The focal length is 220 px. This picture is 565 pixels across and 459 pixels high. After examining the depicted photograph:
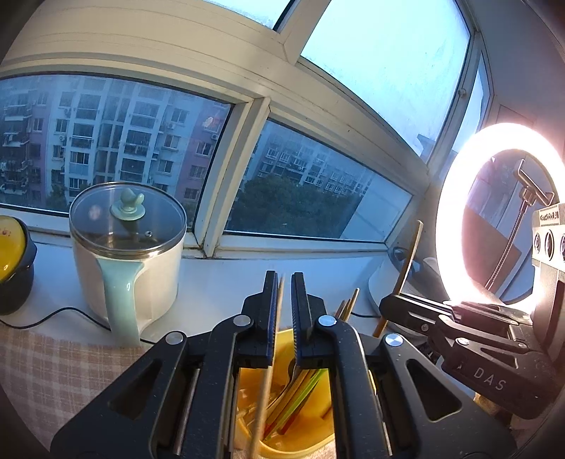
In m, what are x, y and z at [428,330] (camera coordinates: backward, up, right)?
(-0.096, -0.063, 0.086)

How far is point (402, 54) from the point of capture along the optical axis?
1.474 feet

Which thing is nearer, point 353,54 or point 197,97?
point 197,97

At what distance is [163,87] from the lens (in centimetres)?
27.4

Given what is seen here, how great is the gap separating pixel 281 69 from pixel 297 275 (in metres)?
0.338

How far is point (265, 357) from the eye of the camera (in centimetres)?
6.5

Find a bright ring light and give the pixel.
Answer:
[494,219]

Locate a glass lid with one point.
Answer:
(127,254)

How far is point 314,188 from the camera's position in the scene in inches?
22.71

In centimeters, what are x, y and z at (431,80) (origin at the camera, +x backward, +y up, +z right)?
(-56.7, 56.3, 58.5)

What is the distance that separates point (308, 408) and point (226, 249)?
14.78 inches

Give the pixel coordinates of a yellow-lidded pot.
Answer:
[10, 254]

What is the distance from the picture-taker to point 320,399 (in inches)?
7.92

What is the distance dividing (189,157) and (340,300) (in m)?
0.475

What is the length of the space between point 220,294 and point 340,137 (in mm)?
408

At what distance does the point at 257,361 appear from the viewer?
6.5cm

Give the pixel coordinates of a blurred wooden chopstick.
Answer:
[266, 381]

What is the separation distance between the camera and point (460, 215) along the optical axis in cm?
17.9

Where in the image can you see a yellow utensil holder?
[310, 437]

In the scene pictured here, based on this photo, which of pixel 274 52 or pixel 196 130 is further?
pixel 196 130

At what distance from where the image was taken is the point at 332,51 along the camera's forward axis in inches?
14.77

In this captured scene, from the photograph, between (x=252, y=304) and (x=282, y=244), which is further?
(x=282, y=244)
